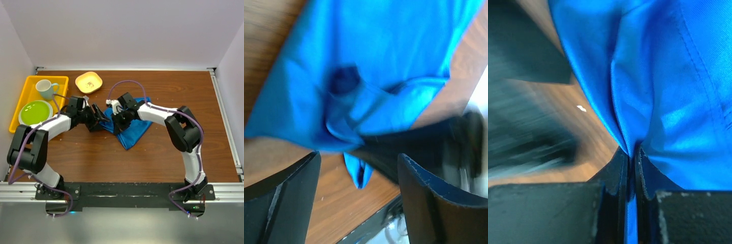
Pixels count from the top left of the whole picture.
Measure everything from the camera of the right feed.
- Distance, please: fingertips to the napkin located at x=696, y=76.
- Distance is 6.8 centimeters.
